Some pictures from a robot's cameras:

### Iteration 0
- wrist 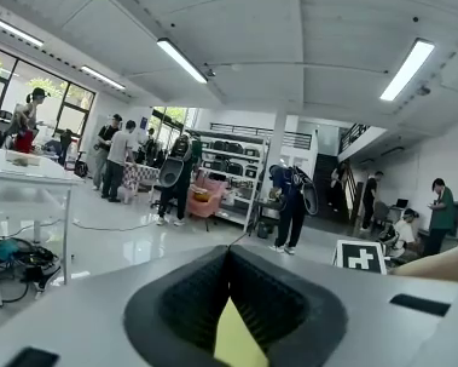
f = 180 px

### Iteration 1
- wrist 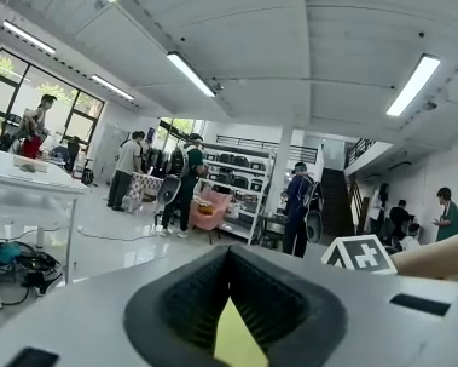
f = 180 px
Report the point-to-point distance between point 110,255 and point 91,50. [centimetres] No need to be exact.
Roughly 351 cm in a straight line.
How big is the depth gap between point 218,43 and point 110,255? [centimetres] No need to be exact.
Estimated 32 cm.
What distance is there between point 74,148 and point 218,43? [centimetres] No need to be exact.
~371 cm
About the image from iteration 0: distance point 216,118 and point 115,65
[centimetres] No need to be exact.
The distance is about 288 cm.
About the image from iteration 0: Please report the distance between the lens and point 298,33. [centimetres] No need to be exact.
145 cm.
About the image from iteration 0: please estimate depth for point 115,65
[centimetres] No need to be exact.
Maybe 294 cm.
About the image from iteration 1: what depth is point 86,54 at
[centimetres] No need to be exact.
228 cm.
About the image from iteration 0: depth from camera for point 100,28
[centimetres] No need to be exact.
The camera is 182 cm from point 100,28.
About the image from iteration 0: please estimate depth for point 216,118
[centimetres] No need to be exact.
I'd say 484 cm.
